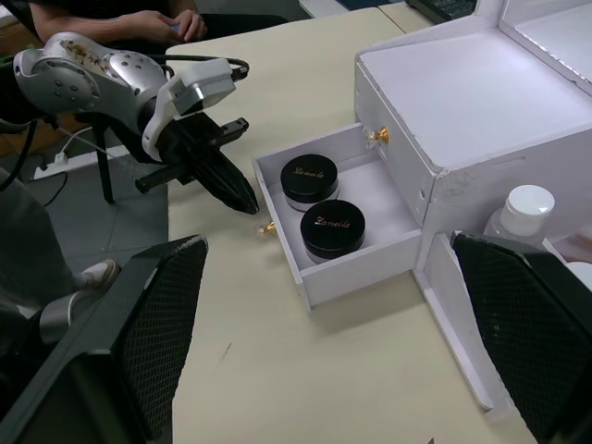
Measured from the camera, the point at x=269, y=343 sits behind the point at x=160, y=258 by 19.9 centimeters.
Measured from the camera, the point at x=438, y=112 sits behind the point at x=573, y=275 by 17.5 centimeters.
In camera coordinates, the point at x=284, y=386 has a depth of 25.3 centimeters.
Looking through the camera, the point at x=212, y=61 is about 27.7 centimeters away.
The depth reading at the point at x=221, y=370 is 26.2 centimeters.
